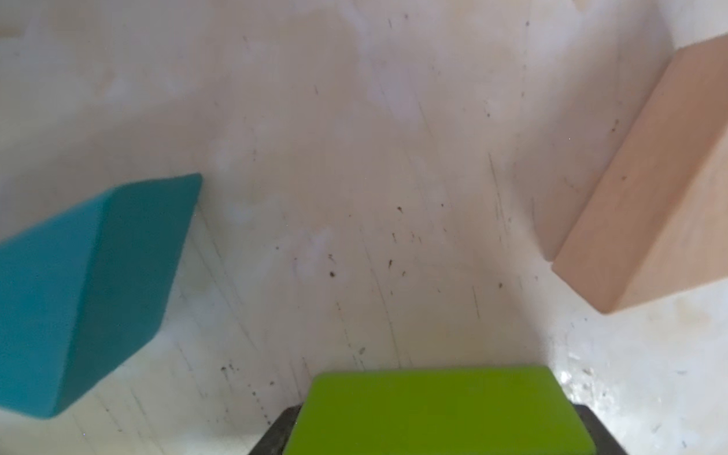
the depth at the point at (22, 47)? Give it in millimeters.
Approx. 93 mm
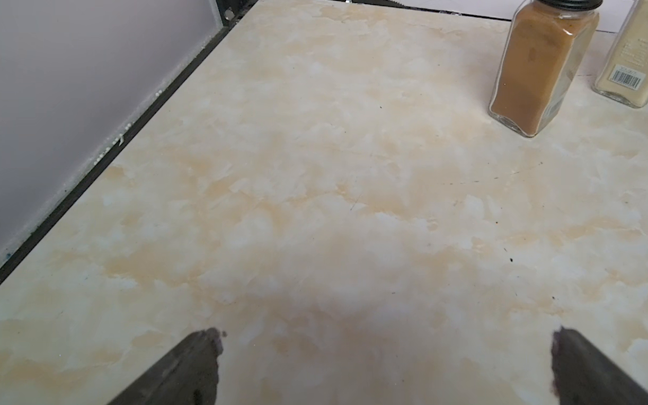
the depth at the point at (449, 41)? Give it in millimeters.
Approx. 319 mm
